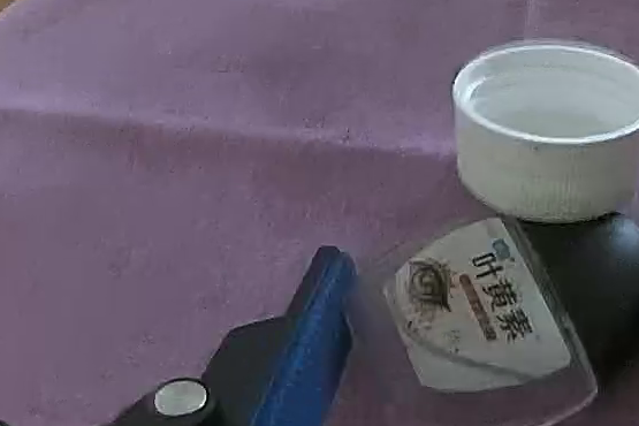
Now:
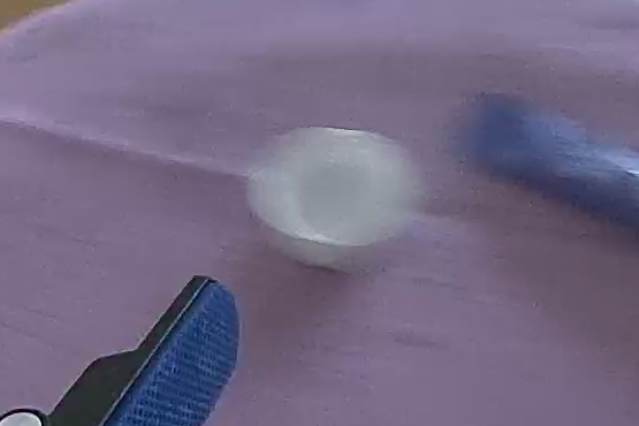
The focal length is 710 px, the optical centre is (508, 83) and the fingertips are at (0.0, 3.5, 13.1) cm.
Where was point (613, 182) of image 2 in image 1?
out of view
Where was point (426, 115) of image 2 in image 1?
[630, 33]
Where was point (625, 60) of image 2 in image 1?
out of view
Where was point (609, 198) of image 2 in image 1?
out of view
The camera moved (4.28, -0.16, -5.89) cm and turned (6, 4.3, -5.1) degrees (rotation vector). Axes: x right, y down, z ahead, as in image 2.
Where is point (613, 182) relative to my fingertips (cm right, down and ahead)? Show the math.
In image 1: out of view, so can't triangulate
Depth by eye ≈ 19.2 cm
Right of the camera = (x − centre x) × depth / focal length = (613 − 508) × 19.2 / 710 = 2.8 cm
Down from the camera = (y − centre y) × depth / focal length = (182 − 83) × 19.2 / 710 = 2.7 cm
Offset = (right, down, depth) − fingertips = (2.8, 2.7, 19.2) − (0.0, 3.5, 13.1) = (2.8, -0.8, 6.1) cm
Between the fingers? no
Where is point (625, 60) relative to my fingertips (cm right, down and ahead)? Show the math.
In image 1: out of view, so can't triangulate
Depth by eye ≈ 22.5 cm
Right of the camera = (x − centre x) × depth / focal length = (625 − 508) × 22.5 / 710 = 3.7 cm
Down from the camera = (y − centre y) × depth / focal length = (60 − 83) × 22.5 / 710 = -0.7 cm
Offset = (right, down, depth) − fingertips = (3.7, -0.7, 22.5) − (0.0, 3.5, 13.1) = (3.7, -4.2, 9.4) cm
Between the fingers? no
